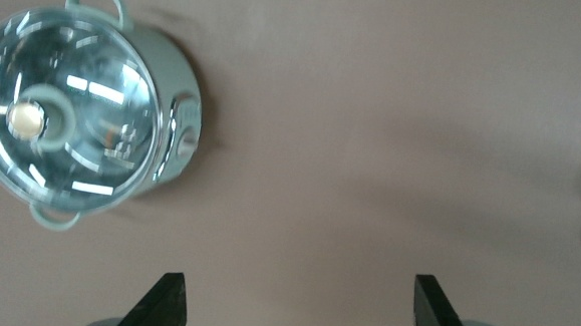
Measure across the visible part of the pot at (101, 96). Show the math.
True size ≈ 23.2 cm
Edges: (40, 8), (129, 195)
Apparent size = √((129 - 40)² + (195 - 8)²) = 207 px
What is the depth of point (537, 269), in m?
0.585
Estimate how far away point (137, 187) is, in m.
0.473
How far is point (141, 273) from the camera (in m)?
0.636
